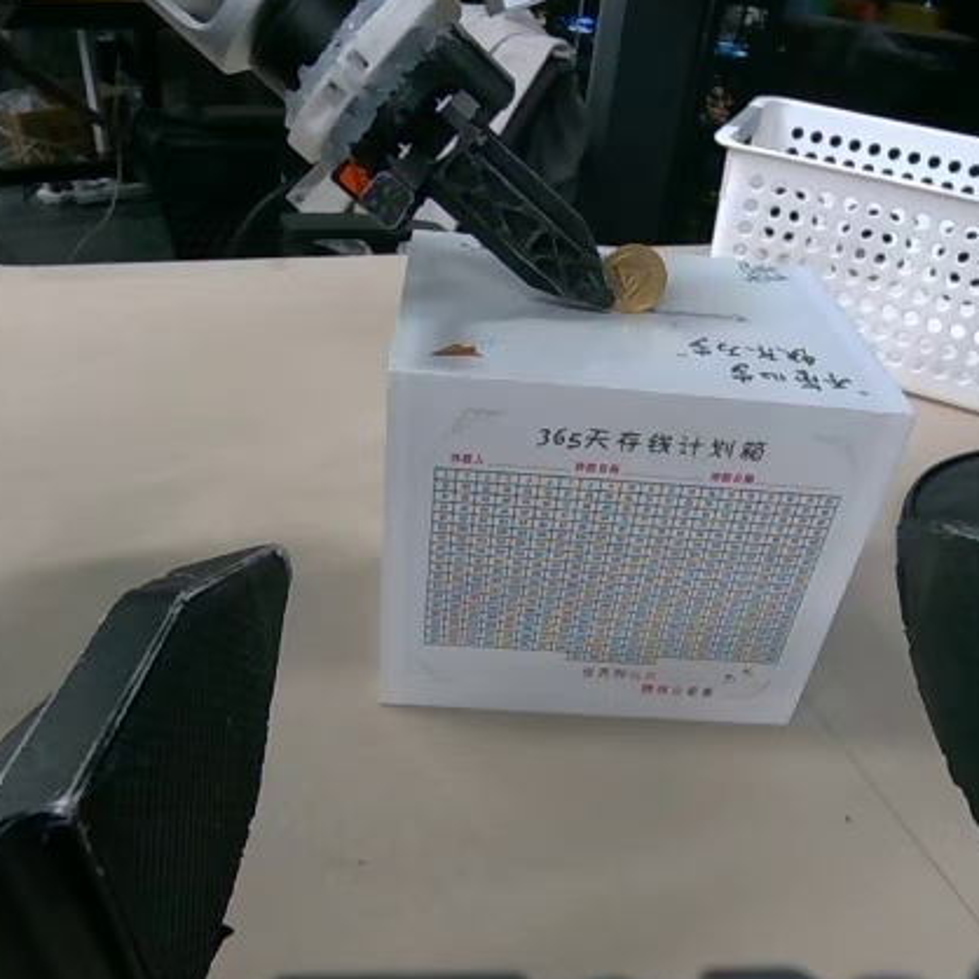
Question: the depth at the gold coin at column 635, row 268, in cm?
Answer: 32.1 centimeters.

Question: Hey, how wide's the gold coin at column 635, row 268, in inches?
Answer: 0.8 inches.

